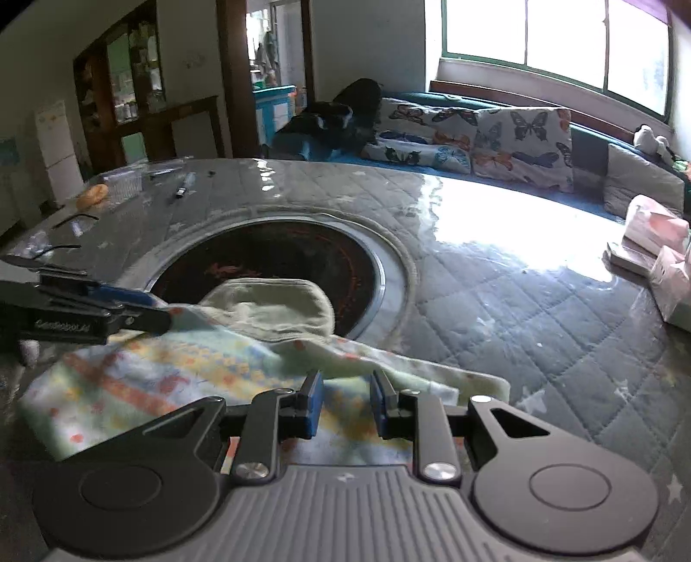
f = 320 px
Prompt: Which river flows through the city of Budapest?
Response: The Danube flows through Budapest.

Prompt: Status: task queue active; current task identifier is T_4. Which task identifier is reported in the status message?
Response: T_4

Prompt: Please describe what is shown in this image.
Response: A black gripper is positioned over a multicoloured cloth on a table with a grey quilted-pattern covering and a dark circular centre, with a second black device at the left and a blue sofa with patterned cushions beneath a window in the background.

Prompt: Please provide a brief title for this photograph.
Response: Gripper Above a Colourful Cloth

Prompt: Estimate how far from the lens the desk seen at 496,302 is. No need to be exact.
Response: 248 mm

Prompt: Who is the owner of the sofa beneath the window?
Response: The owner of the sofa cannot be determined from the photograph.

